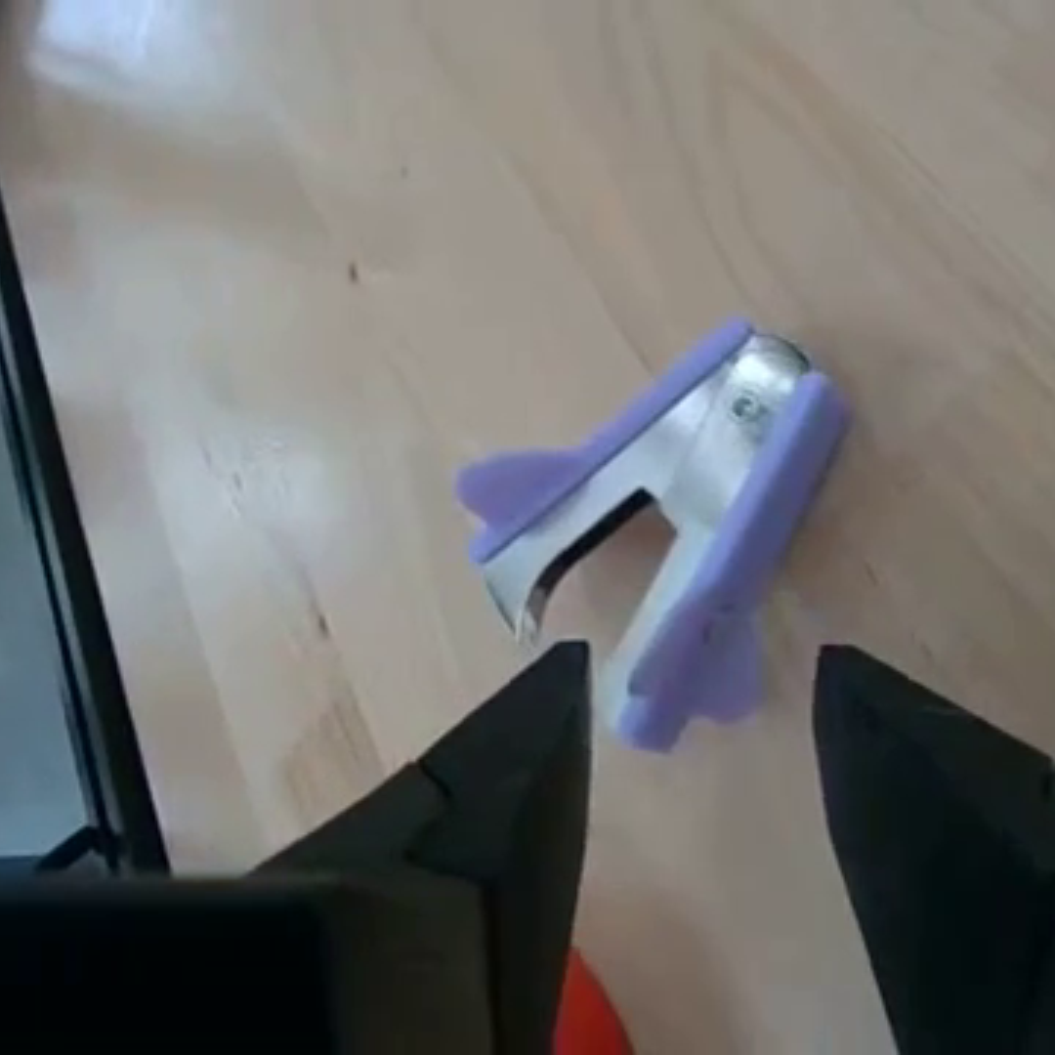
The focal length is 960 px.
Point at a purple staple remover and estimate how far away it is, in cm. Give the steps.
Position in the image: (716, 452)
Opposite edges: (622, 418), (761, 670)
Apparent span = √((761 - 622)² + (670 - 418)²) = 288 px
Actual span ≈ 4.0 cm
Depth = focal length · actual span / apparent span = 960 · 4.0 / 288 = 13.3 cm
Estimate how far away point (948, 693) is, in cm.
11.6
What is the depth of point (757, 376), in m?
0.127
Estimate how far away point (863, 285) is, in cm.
12.7
